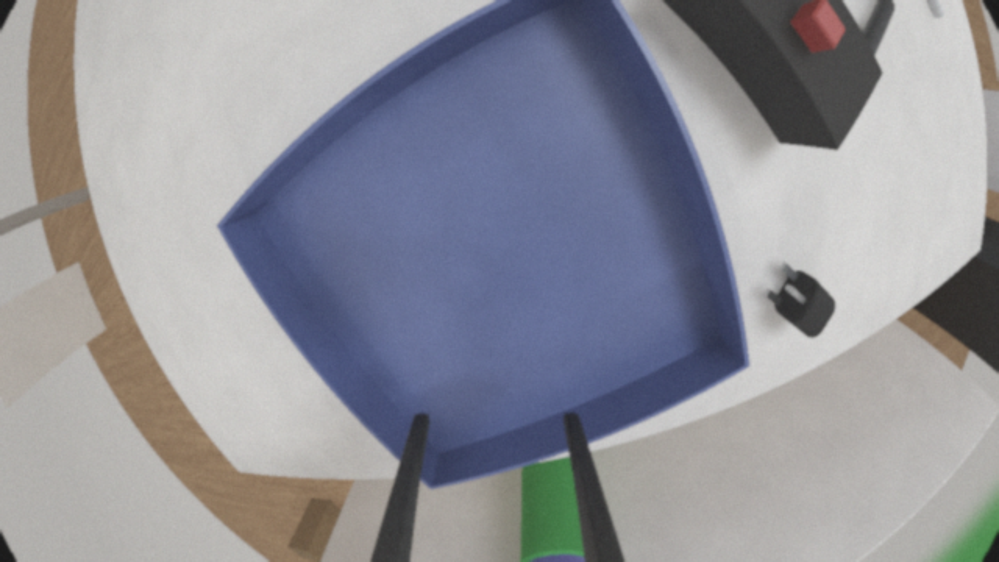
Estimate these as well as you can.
What distance along the pointing axis separates the jaws from the tray at [500, 241]? Answer: 83 mm
Is the cube at [806, 38] still farther away than 50 mm along the line the tool tip is pointing? Answer: no
For the cube at [806, 38], what's the left/right correction for the gripper? Answer: right by 147 mm
Estimate the vertical offset, in the gripper's frame, from the end-effector axis to the tray at [500, 241]. Answer: up by 49 mm
